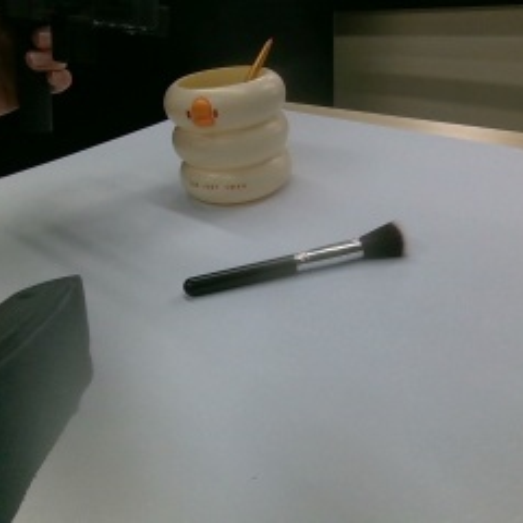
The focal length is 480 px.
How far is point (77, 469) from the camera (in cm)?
20.8
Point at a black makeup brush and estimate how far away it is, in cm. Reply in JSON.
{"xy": [297, 262], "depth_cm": 31.1}
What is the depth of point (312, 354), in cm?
25.0
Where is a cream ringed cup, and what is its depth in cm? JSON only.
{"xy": [232, 136], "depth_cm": 37.6}
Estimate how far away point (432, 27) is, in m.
1.511
